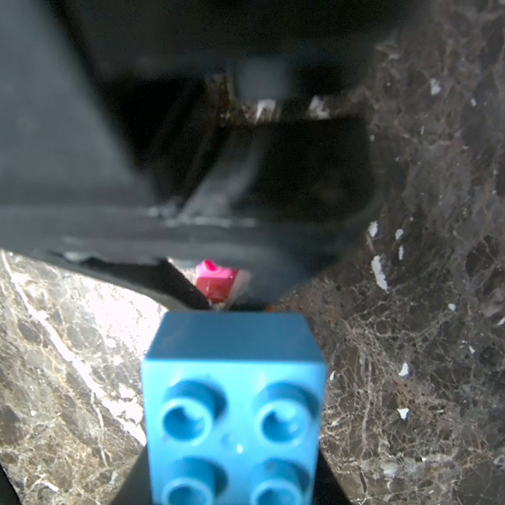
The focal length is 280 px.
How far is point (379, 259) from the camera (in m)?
0.143
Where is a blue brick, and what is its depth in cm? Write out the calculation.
Position in the image: (232, 371)
Opposite edges: (144, 408), (322, 408)
Apparent size = 322 - 144 = 178 px
Actual size: about 3.3 cm
Depth = focal length * actual size / apparent size = 280 * 3.3 / 178 = 5.2 cm
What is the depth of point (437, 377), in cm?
16.2
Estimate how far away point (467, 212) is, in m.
0.136
